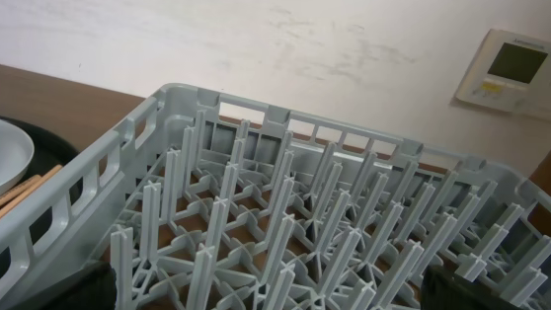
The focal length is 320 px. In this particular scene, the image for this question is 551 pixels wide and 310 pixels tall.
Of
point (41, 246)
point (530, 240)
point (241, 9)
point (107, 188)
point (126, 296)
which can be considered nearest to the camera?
point (41, 246)

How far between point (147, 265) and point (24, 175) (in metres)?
0.191

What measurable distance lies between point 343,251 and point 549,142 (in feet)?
2.054

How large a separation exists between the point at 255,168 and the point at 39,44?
46.4 cm

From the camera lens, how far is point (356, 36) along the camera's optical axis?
1.822 ft

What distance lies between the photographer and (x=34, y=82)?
1.804 ft

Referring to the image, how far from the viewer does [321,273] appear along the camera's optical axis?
0.318 meters

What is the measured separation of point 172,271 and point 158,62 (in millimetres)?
420

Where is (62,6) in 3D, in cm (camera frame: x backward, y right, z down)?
(-53.4, -36.2, -25.3)

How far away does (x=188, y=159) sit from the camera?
388 mm

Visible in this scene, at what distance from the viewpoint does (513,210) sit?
0.441 m

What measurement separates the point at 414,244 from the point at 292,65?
1.306 feet

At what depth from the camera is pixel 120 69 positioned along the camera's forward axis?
581 mm

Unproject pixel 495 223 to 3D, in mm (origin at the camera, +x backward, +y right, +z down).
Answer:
(-442, 301, 94)

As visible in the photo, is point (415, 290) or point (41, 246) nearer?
point (41, 246)

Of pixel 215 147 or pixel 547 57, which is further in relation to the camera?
pixel 547 57

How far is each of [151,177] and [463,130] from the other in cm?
58.5

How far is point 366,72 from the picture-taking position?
0.583 metres

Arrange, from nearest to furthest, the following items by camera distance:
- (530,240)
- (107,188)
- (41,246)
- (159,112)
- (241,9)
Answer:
(41,246)
(107,188)
(159,112)
(530,240)
(241,9)

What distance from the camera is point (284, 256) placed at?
331 millimetres

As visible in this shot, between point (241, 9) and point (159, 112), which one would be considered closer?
point (159, 112)

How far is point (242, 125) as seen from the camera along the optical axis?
1.400 feet

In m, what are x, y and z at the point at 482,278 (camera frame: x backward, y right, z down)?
(-0.392, 0.253, 0.152)
